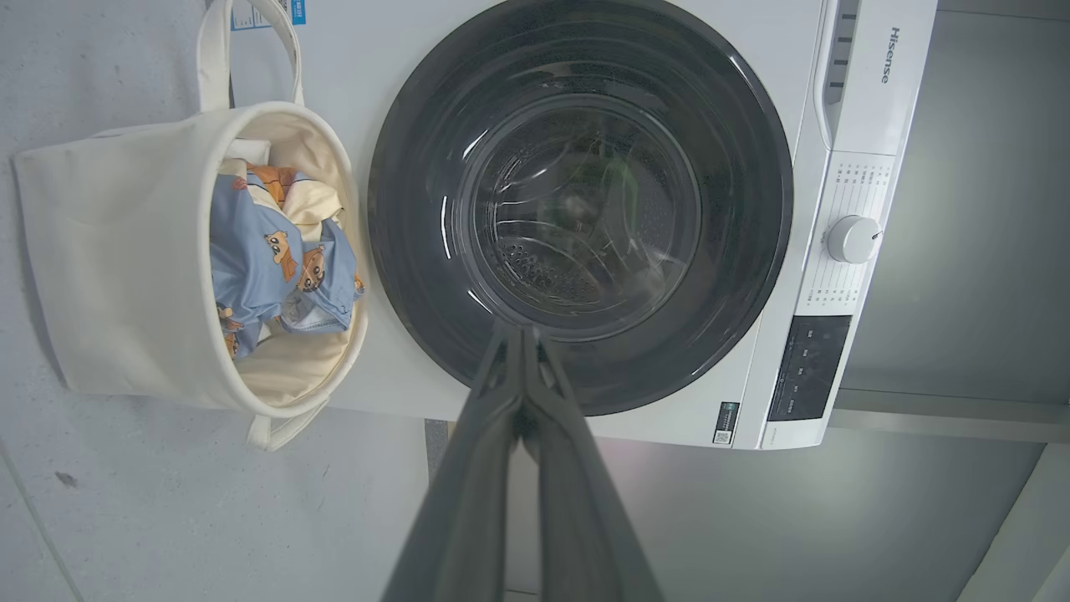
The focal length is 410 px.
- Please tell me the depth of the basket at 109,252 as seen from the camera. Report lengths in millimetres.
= 315
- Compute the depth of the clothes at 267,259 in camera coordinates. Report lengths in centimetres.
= 34.7
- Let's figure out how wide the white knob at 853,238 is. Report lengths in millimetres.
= 52
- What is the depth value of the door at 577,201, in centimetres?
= 51.7
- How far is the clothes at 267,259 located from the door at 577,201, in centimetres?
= 34.0
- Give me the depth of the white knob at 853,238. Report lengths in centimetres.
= 45.4
